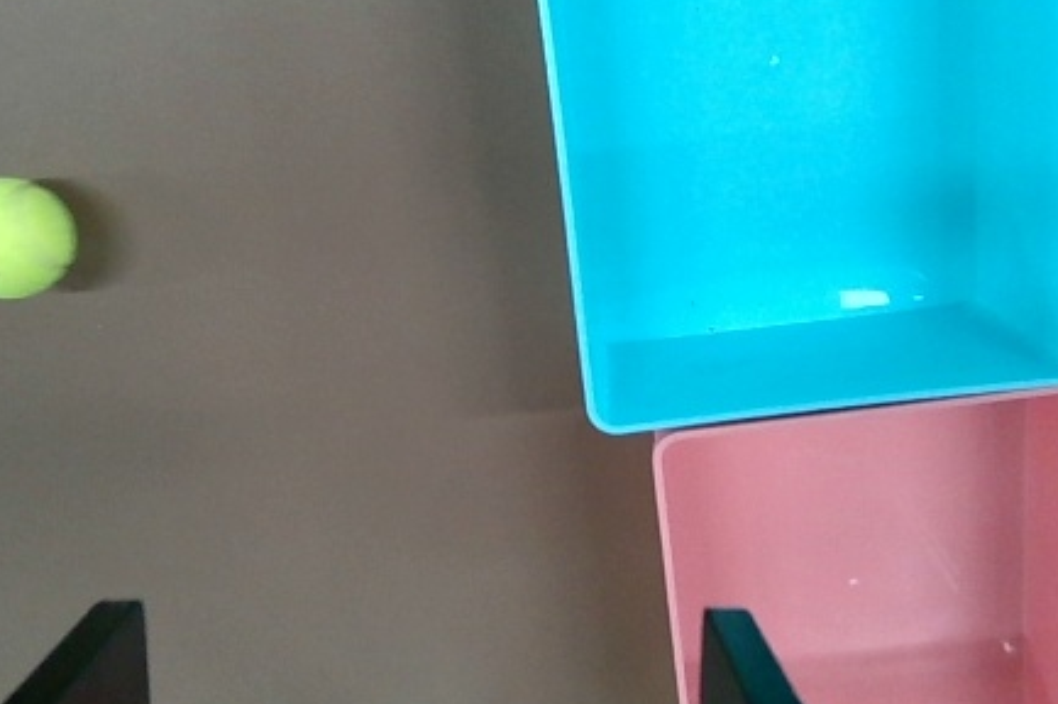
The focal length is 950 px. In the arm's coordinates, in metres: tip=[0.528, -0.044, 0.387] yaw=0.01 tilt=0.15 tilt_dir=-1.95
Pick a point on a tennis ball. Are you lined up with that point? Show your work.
Tennis ball: at (8, 233)
Going straight down, the gripper lands at: (506, 218)
Error right in the image ≈ -0.269 m
Error up in the image ≈ 0.002 m
Image right, in the arm's axes = (cos(yaw), sin(yaw)) = (cos(0.01), sin(0.01)) = (1.000, 0.010)
Image up, in the arm's axes = (-sin(yaw), cos(yaw)) = (-0.010, 1.000)
Move = error right × image right + error up × image up = -0.269 × (1.000, 0.010) + 0.002 × (-0.010, 1.000) = (-0.269, -0.001) m
Goal = tip + move = (0.528, -0.044) + (-0.269, -0.001) = (0.259, -0.045) m
Distance to move = √((-0.269)² + (-0.001)²) = 0.269 m
Lined up (within 0.02 m)? 0.269 ≥ 0.02, so no
